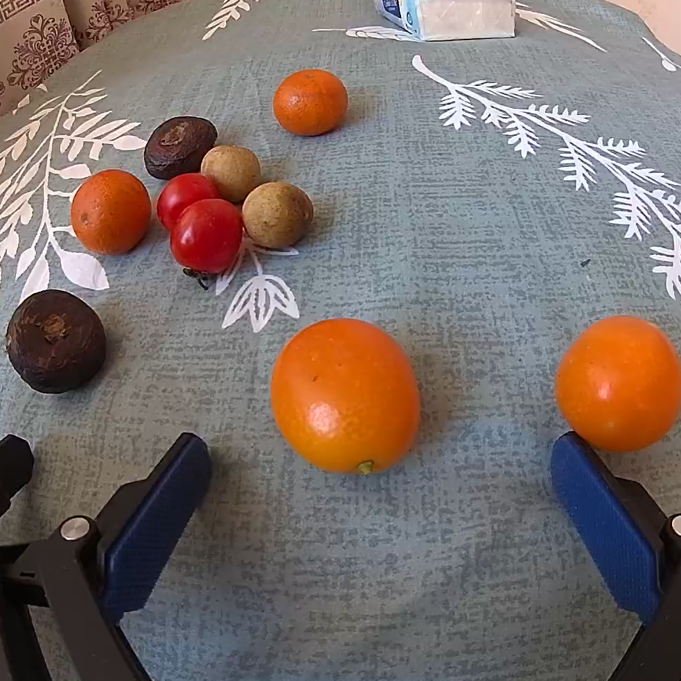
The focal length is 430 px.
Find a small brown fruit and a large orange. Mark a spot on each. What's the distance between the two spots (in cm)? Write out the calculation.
Small brown fruit: at (275, 210), depth ≈ 14.6 cm
Large orange: at (344, 395), depth ≈ 9.3 cm
Difference in the image plane ≈ 6.3 cm
Depth difference = 14.6 − 9.3 = 5.3 cm
Straight-line distance = √(difference in the image plane² + depth difference²) = √(6.3² + 5.3²) = 8.2 cm
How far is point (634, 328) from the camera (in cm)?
9.4
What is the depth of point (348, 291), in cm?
14.9
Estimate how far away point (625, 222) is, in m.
0.163
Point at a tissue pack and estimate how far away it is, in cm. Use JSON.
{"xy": [433, 7], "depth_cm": 27.0}
